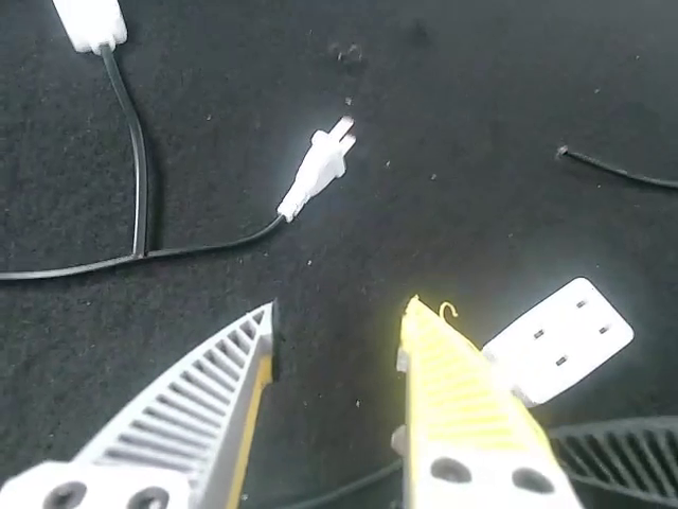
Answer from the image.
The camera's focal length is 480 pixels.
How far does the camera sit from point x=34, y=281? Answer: 19.8 cm
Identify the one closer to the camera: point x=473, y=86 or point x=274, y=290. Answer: point x=274, y=290
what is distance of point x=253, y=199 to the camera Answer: 22.7 cm
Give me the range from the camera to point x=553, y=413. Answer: 18.3 cm
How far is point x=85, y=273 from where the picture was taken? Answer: 20.1 cm
